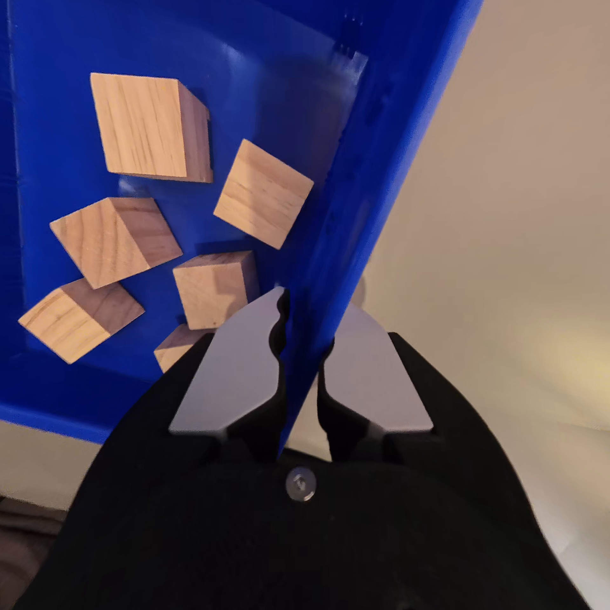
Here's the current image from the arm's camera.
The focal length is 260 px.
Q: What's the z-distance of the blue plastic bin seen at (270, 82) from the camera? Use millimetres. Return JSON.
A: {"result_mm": 142}
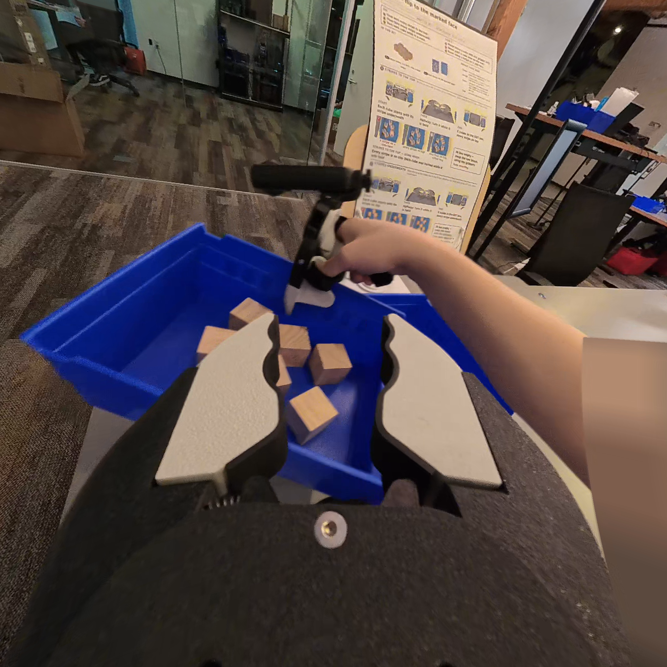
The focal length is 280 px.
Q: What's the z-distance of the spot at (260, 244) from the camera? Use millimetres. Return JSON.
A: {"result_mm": 2118}
